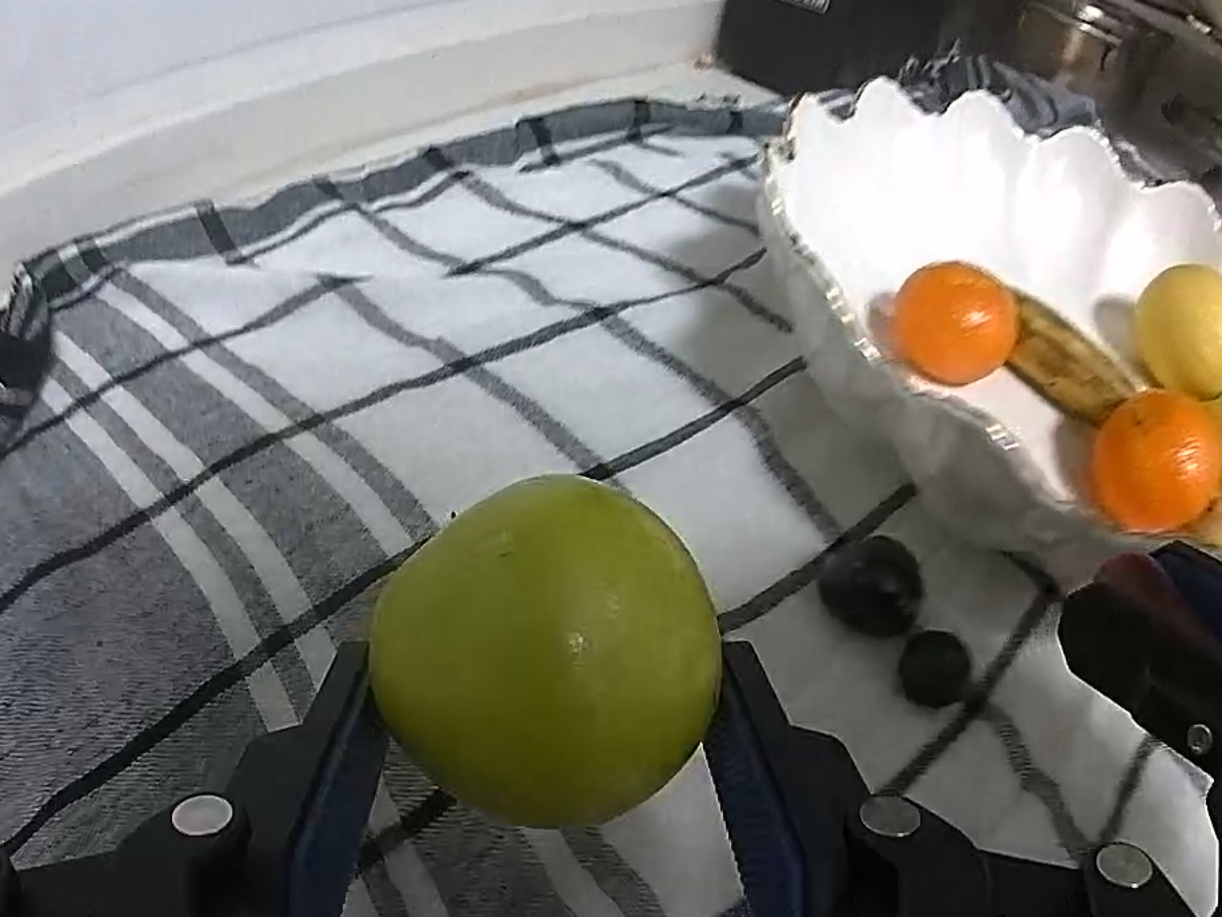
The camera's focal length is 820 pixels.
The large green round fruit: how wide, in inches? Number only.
1.7
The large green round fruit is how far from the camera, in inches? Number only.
3.6
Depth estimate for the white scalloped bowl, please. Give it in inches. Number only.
12.4
